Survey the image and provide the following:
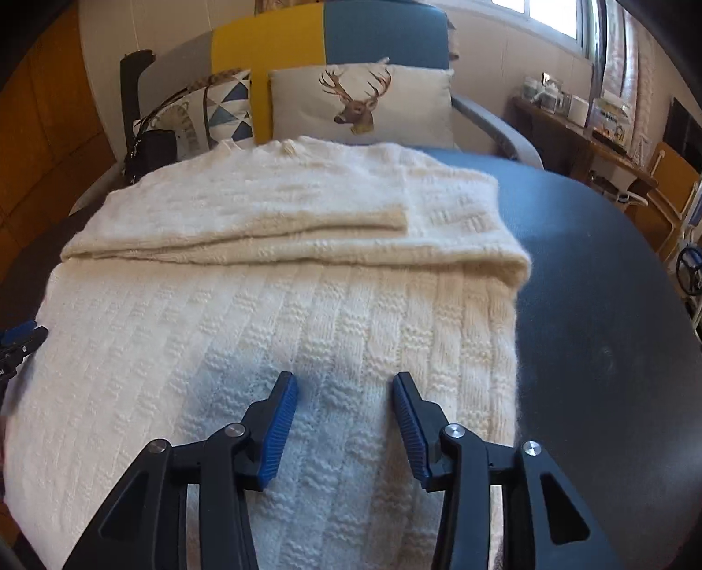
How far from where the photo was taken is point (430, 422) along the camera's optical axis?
0.257 feet

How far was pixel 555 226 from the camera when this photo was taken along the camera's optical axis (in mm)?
213

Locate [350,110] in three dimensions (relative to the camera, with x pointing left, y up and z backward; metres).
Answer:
(0.000, 0.446, -0.587)

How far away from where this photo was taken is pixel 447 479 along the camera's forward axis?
5.9 cm

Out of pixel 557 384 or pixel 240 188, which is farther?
pixel 240 188

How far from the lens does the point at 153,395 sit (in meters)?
0.110

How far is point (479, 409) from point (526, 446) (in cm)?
4.5

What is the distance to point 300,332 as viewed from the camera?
135 mm

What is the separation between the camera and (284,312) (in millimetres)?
143

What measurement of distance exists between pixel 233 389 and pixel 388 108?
704 mm

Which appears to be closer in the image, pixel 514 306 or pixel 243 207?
pixel 514 306

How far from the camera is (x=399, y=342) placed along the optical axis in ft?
0.426

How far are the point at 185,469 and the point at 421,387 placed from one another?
101 millimetres

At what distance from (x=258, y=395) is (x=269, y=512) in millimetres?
54

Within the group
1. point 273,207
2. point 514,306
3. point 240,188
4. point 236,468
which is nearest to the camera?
point 236,468

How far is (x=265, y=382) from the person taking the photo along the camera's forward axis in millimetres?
116

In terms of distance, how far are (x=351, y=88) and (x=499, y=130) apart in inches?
14.77

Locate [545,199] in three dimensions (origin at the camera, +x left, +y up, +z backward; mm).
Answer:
(-227, 105, -246)

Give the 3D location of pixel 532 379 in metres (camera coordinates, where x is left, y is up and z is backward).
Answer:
(-0.098, -0.049, -0.115)

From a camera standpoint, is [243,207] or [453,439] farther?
[243,207]

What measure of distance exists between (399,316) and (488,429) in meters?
0.074

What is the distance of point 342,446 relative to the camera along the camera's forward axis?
0.317 feet

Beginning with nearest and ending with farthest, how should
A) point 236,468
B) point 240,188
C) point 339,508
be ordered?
point 236,468 < point 339,508 < point 240,188
